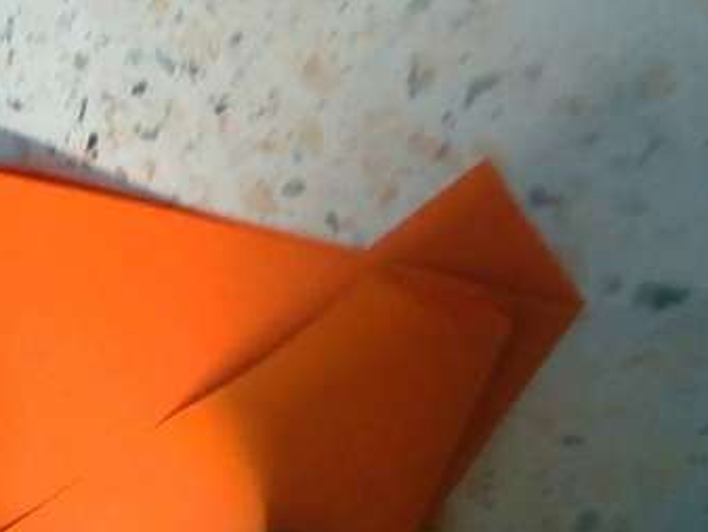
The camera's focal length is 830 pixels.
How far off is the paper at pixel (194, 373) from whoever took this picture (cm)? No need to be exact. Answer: Approximately 9 cm.
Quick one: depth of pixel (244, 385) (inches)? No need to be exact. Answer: Approximately 4 in.
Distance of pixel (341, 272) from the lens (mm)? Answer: Approximately 81 mm.
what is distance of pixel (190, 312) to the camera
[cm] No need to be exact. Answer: Approximately 9 cm.
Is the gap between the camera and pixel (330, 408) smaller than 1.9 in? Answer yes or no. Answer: No.
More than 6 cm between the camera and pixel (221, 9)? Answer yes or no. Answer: Yes.
